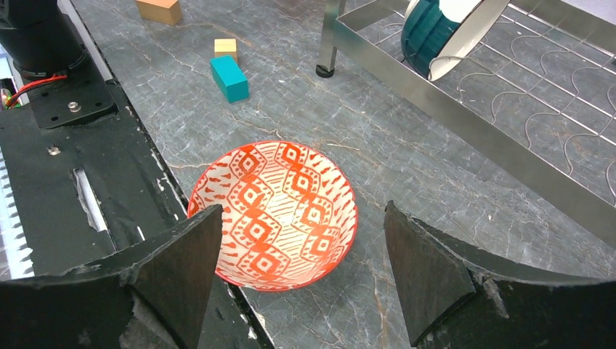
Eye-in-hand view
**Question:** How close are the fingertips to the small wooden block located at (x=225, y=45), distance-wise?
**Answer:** 293mm

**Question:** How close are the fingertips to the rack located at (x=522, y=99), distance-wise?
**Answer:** 390mm

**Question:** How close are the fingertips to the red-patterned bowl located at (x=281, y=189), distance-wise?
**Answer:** 124mm

